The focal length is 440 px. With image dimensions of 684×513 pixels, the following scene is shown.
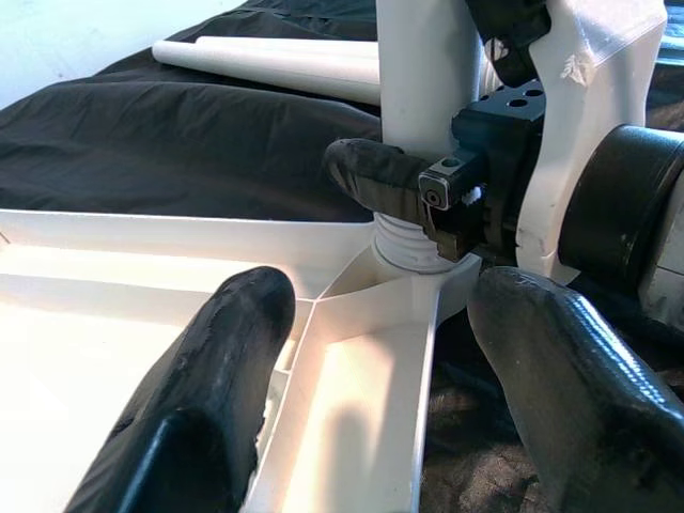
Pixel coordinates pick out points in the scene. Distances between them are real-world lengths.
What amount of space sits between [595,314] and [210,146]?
1.080 feet

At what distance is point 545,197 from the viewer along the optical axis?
118mm

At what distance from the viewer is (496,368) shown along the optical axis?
94 millimetres

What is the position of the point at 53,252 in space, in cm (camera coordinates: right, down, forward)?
(-19.5, -0.2, 28.4)

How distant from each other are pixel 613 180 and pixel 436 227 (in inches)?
2.07

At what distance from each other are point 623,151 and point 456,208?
0.161ft

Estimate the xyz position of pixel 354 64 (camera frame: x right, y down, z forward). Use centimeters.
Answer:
(0.4, -16.1, 36.7)

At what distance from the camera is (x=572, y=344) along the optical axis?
6.6 centimetres

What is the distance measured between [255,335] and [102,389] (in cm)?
16.5

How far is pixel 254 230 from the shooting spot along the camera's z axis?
23.1cm

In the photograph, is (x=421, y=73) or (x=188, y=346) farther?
(x=421, y=73)

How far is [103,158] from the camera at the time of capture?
0.38 m

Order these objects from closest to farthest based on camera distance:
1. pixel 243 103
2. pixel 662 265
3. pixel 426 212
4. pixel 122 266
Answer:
pixel 662 265 < pixel 426 212 < pixel 122 266 < pixel 243 103

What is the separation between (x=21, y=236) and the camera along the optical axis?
0.29 meters

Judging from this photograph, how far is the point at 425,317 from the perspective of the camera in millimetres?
189

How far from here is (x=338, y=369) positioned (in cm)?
18.4

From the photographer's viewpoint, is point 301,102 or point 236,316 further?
point 301,102

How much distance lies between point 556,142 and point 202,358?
10.1 centimetres

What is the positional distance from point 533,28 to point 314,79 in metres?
0.31

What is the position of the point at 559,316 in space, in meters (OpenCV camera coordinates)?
(0.034, 0.010, 0.071)

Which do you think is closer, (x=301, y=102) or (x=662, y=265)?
(x=662, y=265)

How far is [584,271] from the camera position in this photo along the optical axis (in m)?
0.13

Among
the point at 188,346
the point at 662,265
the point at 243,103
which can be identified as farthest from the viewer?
the point at 243,103
